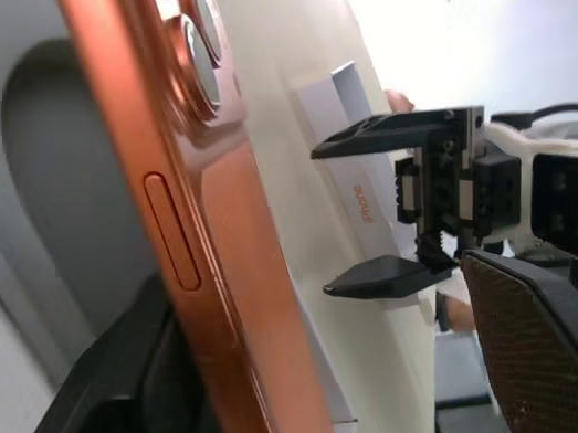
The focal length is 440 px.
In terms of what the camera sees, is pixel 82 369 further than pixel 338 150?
No

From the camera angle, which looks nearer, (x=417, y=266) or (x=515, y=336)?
(x=515, y=336)

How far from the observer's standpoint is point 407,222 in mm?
246

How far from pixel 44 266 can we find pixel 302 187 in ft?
0.64

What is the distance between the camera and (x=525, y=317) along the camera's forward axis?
0.07 m

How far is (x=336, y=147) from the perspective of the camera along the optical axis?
19.3cm

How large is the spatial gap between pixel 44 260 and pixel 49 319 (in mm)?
11

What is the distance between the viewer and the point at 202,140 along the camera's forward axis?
74 mm

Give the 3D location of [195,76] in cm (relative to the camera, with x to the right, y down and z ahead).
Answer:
(-1.5, -2.2, 7.0)

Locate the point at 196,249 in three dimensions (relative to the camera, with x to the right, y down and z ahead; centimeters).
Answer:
(-1.3, 0.5, 6.4)

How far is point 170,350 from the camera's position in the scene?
6.5 centimetres

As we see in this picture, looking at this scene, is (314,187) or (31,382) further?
(314,187)

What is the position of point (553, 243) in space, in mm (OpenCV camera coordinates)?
(117, 12, 188)

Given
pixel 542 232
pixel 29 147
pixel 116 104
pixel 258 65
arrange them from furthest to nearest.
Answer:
1. pixel 258 65
2. pixel 542 232
3. pixel 29 147
4. pixel 116 104

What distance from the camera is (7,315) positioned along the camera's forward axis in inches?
2.95

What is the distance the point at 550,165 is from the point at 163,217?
0.587 ft

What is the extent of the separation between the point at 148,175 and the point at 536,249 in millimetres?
201

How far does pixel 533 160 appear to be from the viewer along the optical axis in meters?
0.19

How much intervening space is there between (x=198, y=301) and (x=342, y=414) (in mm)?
162

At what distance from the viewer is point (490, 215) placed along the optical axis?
0.671ft

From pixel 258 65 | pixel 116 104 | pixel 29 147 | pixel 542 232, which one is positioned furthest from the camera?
pixel 258 65

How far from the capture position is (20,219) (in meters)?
0.08
